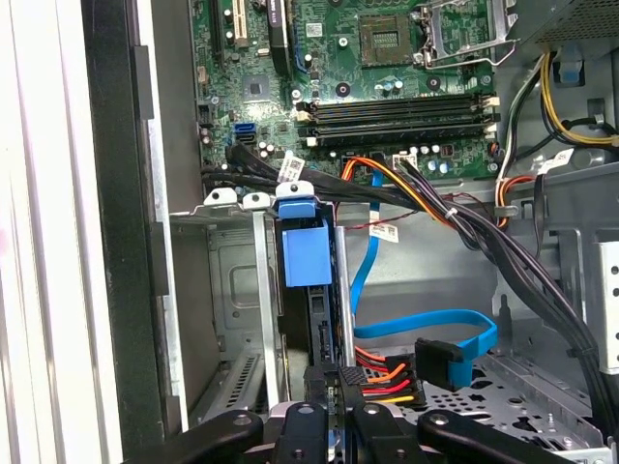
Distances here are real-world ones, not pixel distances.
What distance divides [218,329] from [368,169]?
0.601 feet

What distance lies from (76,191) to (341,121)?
24.0 cm

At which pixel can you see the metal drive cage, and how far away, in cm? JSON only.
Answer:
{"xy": [233, 289], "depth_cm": 33.0}

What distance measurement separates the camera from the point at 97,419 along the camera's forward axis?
34.0 cm

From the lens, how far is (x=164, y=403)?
16.5 centimetres

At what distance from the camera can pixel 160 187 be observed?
0.545ft

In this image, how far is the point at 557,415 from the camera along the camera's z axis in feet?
0.70

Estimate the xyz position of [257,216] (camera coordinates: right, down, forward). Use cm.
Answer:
(-2.3, -1.0, 17.9)

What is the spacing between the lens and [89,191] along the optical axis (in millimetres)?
337

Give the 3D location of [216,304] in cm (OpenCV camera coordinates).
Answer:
(-7.9, 5.7, 32.9)

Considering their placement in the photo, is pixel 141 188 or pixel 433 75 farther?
pixel 433 75

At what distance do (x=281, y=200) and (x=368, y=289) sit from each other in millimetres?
186

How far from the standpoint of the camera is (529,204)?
274 millimetres

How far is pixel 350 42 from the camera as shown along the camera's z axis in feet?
1.04

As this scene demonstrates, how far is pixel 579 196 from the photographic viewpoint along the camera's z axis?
231 mm

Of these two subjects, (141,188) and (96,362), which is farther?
(96,362)

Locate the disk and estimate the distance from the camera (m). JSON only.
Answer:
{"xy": [307, 256], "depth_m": 0.176}

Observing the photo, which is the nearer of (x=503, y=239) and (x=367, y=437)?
(x=367, y=437)

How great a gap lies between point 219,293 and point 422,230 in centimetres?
18.5
